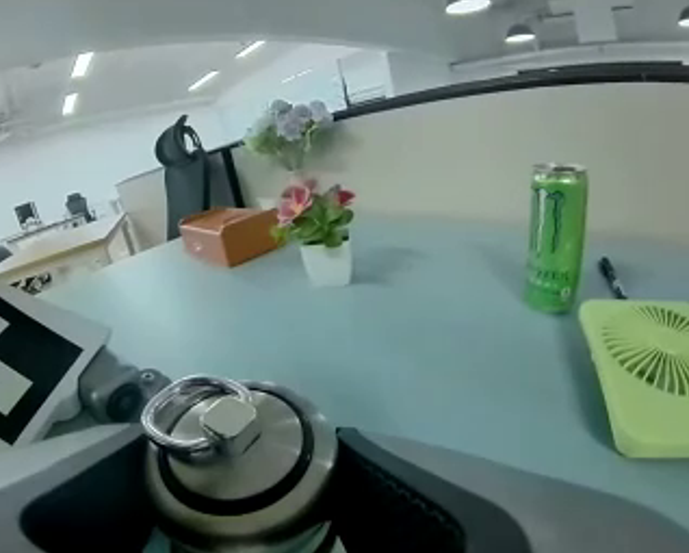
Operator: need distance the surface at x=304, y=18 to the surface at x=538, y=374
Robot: 397 cm
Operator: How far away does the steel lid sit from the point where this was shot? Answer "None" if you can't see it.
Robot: 8 cm
